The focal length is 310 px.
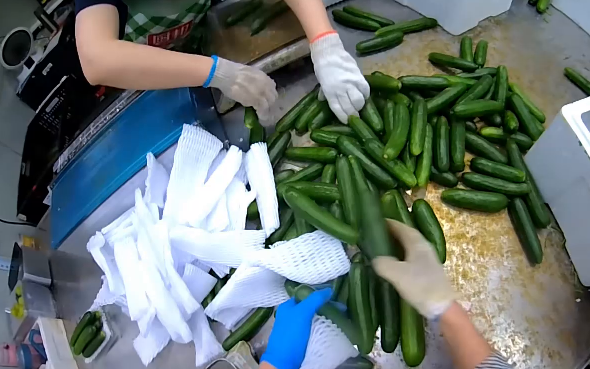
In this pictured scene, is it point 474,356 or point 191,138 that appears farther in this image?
point 191,138

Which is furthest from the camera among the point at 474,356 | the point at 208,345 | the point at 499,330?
the point at 208,345

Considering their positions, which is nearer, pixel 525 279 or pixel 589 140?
pixel 589 140

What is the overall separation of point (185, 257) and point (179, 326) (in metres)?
0.128

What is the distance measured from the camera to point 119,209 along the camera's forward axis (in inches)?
22.81

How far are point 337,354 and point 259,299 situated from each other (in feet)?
0.722

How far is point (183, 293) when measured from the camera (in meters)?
0.438

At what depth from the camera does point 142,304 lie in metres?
0.506

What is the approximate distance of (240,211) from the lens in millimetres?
544

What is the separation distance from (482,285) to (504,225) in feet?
0.406

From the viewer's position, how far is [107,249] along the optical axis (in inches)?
23.87

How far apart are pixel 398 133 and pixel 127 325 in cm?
78.6

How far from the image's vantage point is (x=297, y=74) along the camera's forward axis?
0.723 meters

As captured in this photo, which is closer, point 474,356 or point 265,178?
point 474,356

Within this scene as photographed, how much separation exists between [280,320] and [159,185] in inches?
14.17

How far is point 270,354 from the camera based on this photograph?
0.325m

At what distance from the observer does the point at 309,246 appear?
0.491 meters

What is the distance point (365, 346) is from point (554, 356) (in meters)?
0.370

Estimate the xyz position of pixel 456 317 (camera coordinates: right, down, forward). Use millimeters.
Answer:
(190, 158, 304)

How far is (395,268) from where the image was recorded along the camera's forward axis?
35.4 centimetres

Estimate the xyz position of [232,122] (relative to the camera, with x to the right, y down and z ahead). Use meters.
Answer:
(-0.160, -0.156, 0.755)

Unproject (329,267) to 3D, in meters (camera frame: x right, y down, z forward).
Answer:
(0.054, 0.133, 0.481)

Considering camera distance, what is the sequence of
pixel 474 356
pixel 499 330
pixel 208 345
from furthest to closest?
pixel 208 345
pixel 499 330
pixel 474 356
